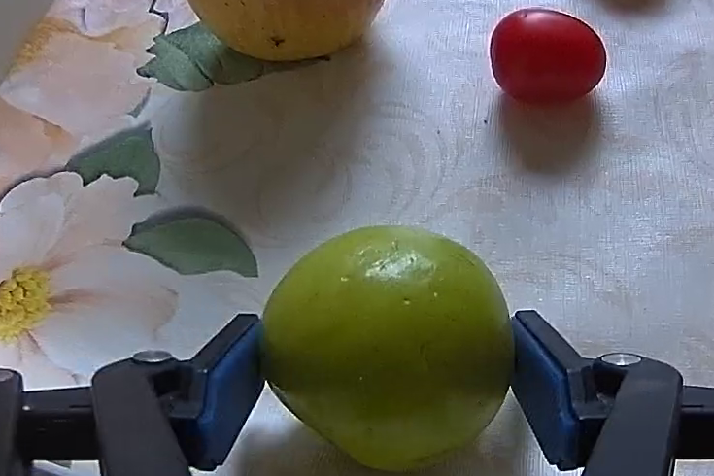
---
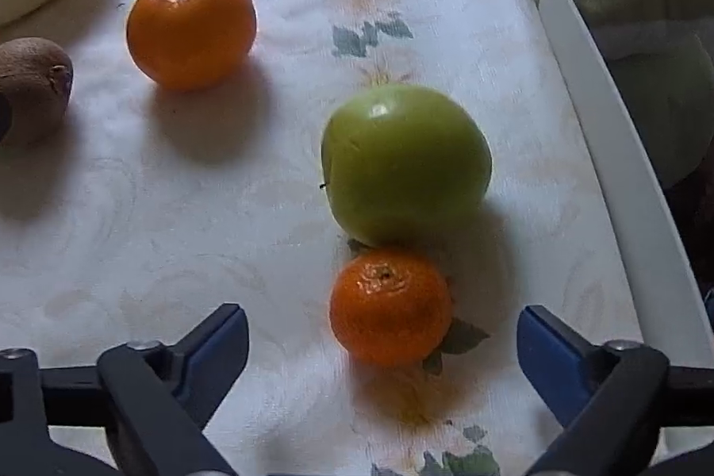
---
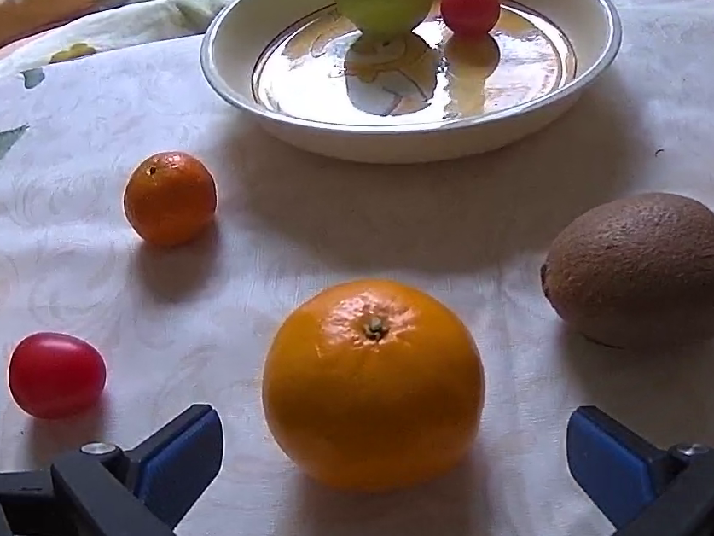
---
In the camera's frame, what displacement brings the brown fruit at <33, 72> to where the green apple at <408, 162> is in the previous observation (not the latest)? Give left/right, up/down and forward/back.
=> Right 0.152 m; down 0.039 m; back 0.046 m
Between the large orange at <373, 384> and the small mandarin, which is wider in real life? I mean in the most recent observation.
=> The large orange
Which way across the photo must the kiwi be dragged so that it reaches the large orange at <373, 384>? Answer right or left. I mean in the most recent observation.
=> Left
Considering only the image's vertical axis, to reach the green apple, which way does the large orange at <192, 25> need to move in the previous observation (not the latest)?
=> Down
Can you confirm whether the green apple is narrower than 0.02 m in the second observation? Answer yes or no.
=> No
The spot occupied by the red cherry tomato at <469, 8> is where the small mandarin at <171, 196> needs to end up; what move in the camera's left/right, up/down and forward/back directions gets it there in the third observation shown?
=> Right 0.120 m; up 0.101 m; forward 0.073 m
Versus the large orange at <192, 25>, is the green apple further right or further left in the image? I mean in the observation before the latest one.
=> Right
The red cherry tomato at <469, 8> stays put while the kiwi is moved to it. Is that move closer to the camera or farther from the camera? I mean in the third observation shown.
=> Farther
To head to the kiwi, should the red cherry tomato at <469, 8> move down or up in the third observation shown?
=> Down
